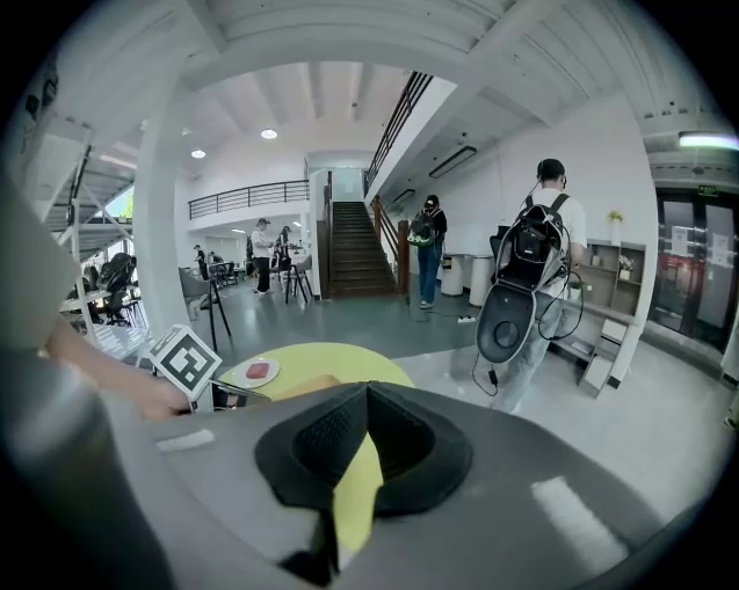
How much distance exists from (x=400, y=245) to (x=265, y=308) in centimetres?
238.5

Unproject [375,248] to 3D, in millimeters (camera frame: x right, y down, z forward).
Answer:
(133, -1066, 3939)

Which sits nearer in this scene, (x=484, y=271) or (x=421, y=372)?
(x=421, y=372)

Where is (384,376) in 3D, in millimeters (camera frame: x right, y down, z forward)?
(45, 241, 491)

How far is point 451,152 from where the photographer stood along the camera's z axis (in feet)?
7.678

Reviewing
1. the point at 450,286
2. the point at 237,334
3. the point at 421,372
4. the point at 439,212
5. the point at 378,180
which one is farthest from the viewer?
the point at 378,180

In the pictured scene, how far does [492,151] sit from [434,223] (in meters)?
1.665

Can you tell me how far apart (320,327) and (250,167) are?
6.753 m

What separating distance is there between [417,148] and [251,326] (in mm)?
3253

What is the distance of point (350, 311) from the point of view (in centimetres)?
228.4

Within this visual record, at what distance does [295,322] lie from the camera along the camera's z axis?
6.360 feet

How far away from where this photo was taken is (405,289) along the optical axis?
3020 millimetres

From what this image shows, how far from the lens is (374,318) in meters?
2.027

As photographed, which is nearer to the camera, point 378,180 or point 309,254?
point 309,254

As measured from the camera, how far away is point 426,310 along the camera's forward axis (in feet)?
7.377

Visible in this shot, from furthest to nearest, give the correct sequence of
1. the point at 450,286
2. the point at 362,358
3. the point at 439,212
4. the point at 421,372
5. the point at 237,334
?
1. the point at 450,286
2. the point at 439,212
3. the point at 237,334
4. the point at 421,372
5. the point at 362,358

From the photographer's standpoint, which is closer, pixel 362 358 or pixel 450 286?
pixel 362 358

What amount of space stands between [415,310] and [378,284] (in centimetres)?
110.7

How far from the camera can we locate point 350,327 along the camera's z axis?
1811mm

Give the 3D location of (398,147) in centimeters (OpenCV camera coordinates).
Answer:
(47.3, -241.3, 235.3)

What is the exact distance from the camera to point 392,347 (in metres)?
1.417

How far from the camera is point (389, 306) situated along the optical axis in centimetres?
242.3

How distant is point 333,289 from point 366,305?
81.5 cm
